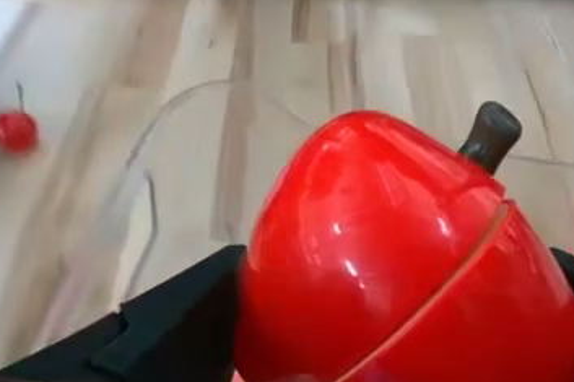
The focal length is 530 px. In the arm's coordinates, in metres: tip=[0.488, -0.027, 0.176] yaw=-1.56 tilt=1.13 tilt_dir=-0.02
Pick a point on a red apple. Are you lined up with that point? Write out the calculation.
Red apple: at (407, 288)
Spot straight below the gripper: (391, 269)
Offset right in the image ≈ -0.004 m
Offset up in the image ≈ -0.026 m
Image right, in the arm's axes = (cos(yaw), sin(yaw)) = (cos(-1.56), sin(-1.56)) = (0.011, -1.000)
Image up, in the arm's axes = (-sin(yaw), cos(yaw)) = (1.000, 0.011)
Move = offset right × image right + offset up × image up = -0.004 × (0.011, -1.000) + (-0.026) × (1.000, 0.011) = (-0.026, 0.004) m
Target = tip + move = (0.488, -0.027) + (-0.026, 0.004) = (0.462, -0.023) m
Length of the move = √((-0.026)² + 0.004²) = 0.026 m
Lined up (within 0.02 m)? 0.026 ≥ 0.02, so no
